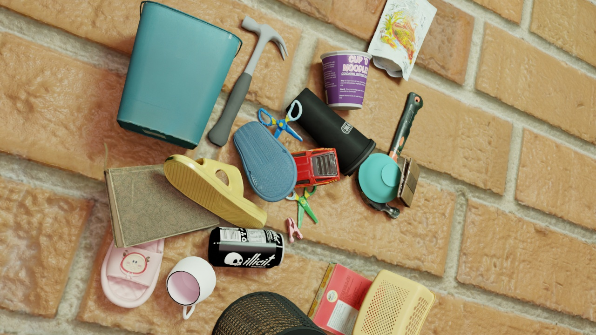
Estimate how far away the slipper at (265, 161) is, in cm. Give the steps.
Edges: (247, 122), (285, 198)
Real span across the view ≈ 17.9 cm
Apparent span = √((285 - 247)² + (198 - 122)²) = 85 px
Focal length ≈ 430 px
Distance = focal length × real span / apparent span = 430 × 17.9 / 85 = 90.6 cm
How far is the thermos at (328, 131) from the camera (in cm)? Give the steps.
Edges: (292, 102), (362, 162)
Real span across the view ≈ 21.4 cm
Apparent span = √((362 - 292)² + (162 - 102)²) = 92 px
Distance = focal length × real span / apparent span = 430 × 21.4 / 92 = 100.0 cm
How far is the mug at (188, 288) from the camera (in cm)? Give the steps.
Edges: (209, 262), (174, 300)
Real span across the view ≈ 10.2 cm
Apparent span = √((209 - 174)² + (300 - 262)²) = 52 px
Distance = focal length × real span / apparent span = 430 × 10.2 / 52 = 84.3 cm
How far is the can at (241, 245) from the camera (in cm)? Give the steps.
Edges: (208, 246), (283, 249)
Real span across the view ≈ 15.7 cm
Apparent span = √((283 - 208)² + (249 - 246)²) = 75 px
Distance = focal length × real span / apparent span = 430 × 15.7 / 75 = 90.0 cm
